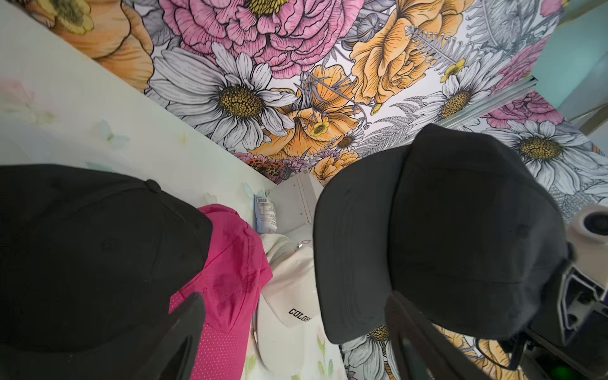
Q: Taking depth into account, what's the distance between the point at x=277, y=38 and the point at x=460, y=86?
A: 63.1 centimeters
Q: which is nearer, the point at x=230, y=44 or the point at x=210, y=99
A: The point at x=230, y=44
Q: Could you estimate how far the point at x=277, y=38 is from the camera?
A: 40.7 centimeters
Q: Need depth of the point at x=460, y=86 from the camera.
A: 68.8 centimeters
